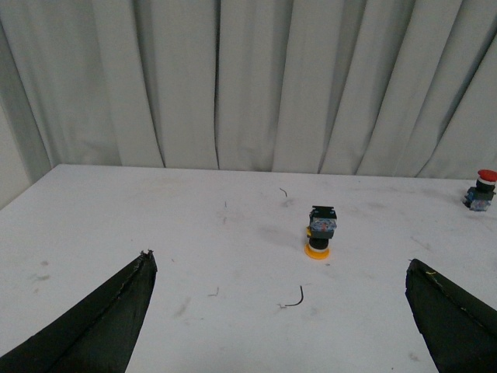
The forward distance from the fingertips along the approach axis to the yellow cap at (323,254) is 28.0 cm.
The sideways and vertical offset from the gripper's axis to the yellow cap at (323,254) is 10.4 cm to the right and 24.8 cm down.
